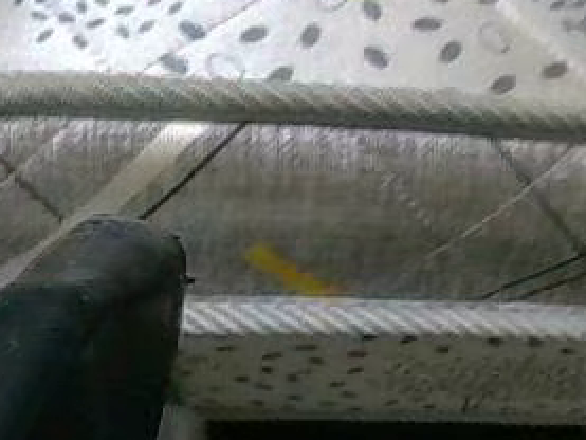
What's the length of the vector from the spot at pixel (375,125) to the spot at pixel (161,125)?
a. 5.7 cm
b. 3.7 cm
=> a. 5.7 cm
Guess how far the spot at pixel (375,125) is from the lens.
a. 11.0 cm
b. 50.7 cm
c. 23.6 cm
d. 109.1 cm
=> c. 23.6 cm
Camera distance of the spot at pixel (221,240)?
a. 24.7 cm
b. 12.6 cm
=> a. 24.7 cm
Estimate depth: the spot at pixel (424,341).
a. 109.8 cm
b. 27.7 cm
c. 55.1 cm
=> b. 27.7 cm
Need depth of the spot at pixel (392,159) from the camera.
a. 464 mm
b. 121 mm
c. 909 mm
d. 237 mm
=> d. 237 mm
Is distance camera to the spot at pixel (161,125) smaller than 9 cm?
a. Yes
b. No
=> b. No
